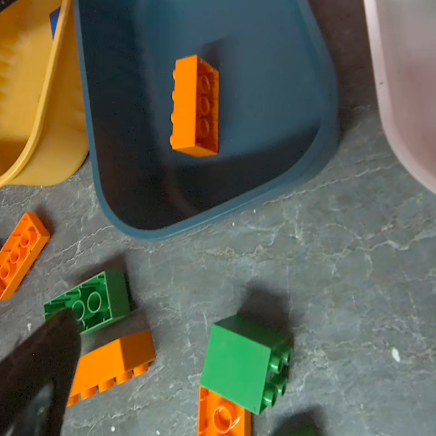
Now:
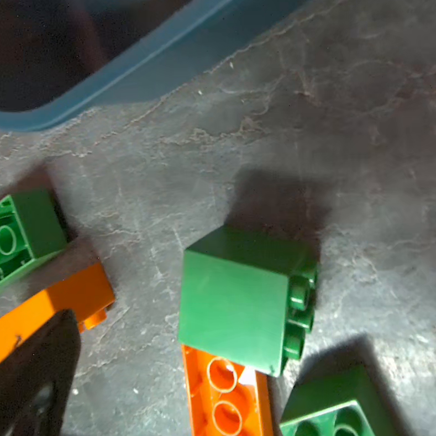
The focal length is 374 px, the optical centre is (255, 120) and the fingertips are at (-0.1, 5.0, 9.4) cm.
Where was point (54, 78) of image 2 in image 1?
[151, 204]
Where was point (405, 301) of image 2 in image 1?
[344, 384]
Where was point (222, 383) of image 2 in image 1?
[221, 427]
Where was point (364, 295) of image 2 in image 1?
[319, 376]
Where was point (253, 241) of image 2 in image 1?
[254, 325]
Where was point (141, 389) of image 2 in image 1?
[162, 432]
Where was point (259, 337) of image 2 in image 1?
[249, 388]
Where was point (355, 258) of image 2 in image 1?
[315, 350]
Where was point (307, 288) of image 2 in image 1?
[282, 361]
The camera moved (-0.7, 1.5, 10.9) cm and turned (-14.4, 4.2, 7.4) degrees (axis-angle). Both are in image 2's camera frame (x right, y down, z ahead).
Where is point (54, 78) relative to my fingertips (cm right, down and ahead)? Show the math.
Same point in image 1: (151, 204)
Lens distortion: small
Without the rotation = (151, 204) rotated by (14.4, -4.2, -7.4) degrees = (130, 124)
Parallax in x = 130 - 54 = 76 px
Pixels from centre = 130 - 255 = -125 px
Depth = (focal length × move right - pixels from centre × move ahead) / parallax = (374 × (-0.7) - (-125) × 10.9) / 76 = (-261.8 - (-1362.5)) / 76 = 1100.7 / 76 = 14.5 cm
Right of the camera = (x - centre x) × depth / focal length = (54 - 255) × 14.5 / 374 = -7.8 cm
Down from the camera = (y - centre y) × depth / focal length = (78 - 120) × 14.5 / 374 = -1.6 cm
Offset = (right, down, depth) - fingertips = (-7.8, -1.6, 14.5) - (-0.1, 5.0, 9.4) = (-7.7, -6.6, 5.1) cm
Would the fingertips close on that exact spot? no
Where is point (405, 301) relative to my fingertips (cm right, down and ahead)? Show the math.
Same point in image 1: (344, 384)
Lens distortion: small
Without the rotation = (344, 384) rotated by (14.4, -4.2, -7.4) degrees = (329, 250)
Parallax in x = 329 - 405 = -76 px
Pixels from centre = 329 - 255 = 74 px
Depth = (focal length × move right - pixels from centre × move ahead) / parallax = (374 × (-0.7) - 74 × 10.9) / (-76) = (-261.8 - 806.6) / (-76) = -1068.4 / (-76) = 14.1 cm
Right of the camera ≈ 5.7 cm
Down from the camera ≈ 6.4 cm
Offset = (right, down, depth) - fingertips = (5.7, 6.4, 14.1) - (-0.1, 5.0, 9.4) = (5.8, 1.4, 4.7) cm
Would the fingertips close on that exact spot? no
